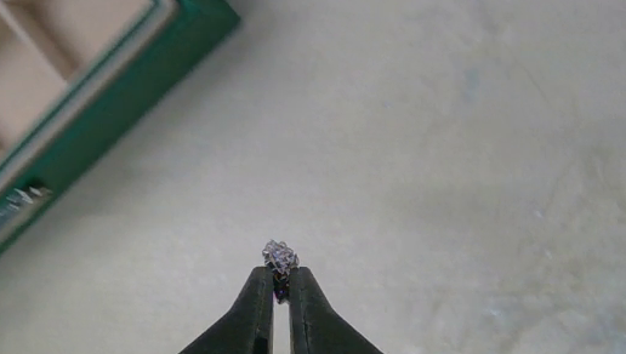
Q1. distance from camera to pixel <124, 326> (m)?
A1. 0.269 m

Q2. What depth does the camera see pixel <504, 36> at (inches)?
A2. 8.6 in

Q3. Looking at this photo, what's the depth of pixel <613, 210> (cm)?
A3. 22.4 cm

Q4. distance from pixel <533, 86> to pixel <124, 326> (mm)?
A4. 226 mm

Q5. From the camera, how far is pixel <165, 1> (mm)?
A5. 172 mm

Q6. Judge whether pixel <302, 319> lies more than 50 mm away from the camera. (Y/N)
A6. Y

